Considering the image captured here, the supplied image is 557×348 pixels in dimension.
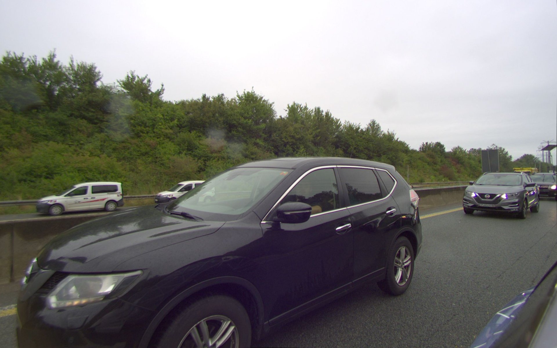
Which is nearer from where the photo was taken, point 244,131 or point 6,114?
point 6,114

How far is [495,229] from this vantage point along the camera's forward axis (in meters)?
7.65

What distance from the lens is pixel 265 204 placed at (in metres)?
3.99

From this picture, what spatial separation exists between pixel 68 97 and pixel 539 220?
38.1 meters

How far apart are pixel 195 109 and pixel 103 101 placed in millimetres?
10207

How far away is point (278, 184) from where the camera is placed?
2.58m

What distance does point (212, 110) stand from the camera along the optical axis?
36189mm

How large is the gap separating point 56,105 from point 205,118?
15.2 meters

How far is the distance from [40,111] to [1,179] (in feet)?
31.2

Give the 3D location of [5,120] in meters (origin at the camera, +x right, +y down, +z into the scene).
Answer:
(-23.22, -4.14, 24.85)

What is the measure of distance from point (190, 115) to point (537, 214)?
32.3 meters

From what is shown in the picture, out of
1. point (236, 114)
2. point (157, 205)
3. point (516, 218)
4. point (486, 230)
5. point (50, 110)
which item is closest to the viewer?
point (157, 205)

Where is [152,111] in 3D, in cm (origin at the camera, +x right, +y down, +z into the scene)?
(-1425, -669, 3360)

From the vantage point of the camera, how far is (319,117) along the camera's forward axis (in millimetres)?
51416

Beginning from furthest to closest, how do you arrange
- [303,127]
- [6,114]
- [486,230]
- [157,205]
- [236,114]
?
[303,127]
[236,114]
[6,114]
[486,230]
[157,205]

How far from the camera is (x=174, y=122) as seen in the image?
33.9 meters

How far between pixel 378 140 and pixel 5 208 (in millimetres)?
58105

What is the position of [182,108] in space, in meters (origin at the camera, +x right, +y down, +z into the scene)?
(-12.00, -7.71, 37.33)

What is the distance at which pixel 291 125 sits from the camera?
149 feet

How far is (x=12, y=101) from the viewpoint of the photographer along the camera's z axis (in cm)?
2626

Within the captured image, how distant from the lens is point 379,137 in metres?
63.1

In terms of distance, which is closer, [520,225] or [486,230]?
[486,230]

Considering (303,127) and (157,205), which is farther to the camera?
(303,127)
